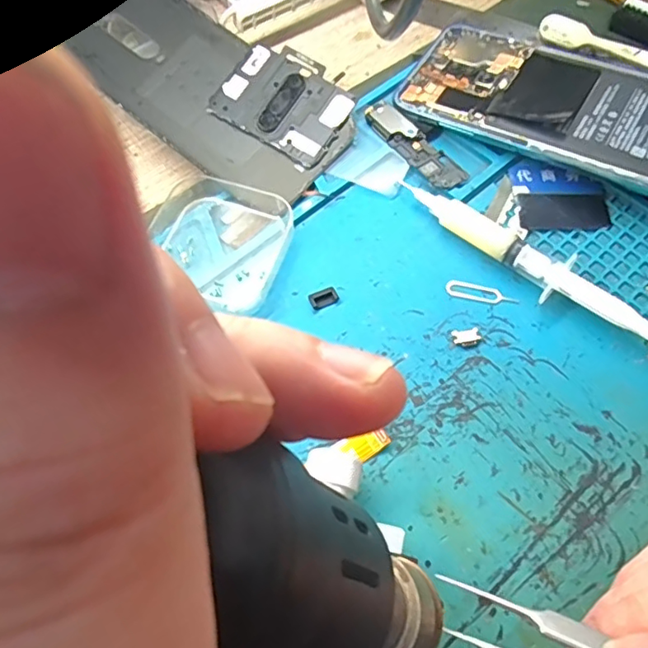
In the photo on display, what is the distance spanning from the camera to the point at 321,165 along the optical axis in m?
0.290

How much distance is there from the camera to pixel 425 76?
0.312 metres

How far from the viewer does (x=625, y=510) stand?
0.211 meters

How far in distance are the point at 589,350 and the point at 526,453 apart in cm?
5.6

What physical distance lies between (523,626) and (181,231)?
21.9cm

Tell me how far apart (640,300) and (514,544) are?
0.414 feet

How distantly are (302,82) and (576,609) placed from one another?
27.0 cm

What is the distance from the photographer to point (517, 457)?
0.729ft

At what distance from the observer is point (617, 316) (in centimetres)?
23.9

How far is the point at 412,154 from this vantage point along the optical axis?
0.292 meters

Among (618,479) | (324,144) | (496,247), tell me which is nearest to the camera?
(618,479)

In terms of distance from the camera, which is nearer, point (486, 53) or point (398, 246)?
point (398, 246)

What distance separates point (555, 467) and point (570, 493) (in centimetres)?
1.1

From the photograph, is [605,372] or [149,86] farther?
[149,86]

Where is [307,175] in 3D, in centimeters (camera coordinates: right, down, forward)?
(-0.8, -7.7, 28.9)

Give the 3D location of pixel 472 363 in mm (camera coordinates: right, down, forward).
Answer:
(64, 17, 242)

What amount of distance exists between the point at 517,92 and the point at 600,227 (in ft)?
0.278

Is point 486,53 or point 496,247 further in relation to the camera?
point 486,53

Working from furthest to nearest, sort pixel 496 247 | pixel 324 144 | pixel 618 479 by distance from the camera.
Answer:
1. pixel 324 144
2. pixel 496 247
3. pixel 618 479

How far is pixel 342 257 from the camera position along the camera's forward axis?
0.271 meters

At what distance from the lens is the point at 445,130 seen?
29.7 centimetres

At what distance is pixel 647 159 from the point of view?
0.264 metres

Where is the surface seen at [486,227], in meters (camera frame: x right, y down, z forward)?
(0.077, -0.046, 0.264)
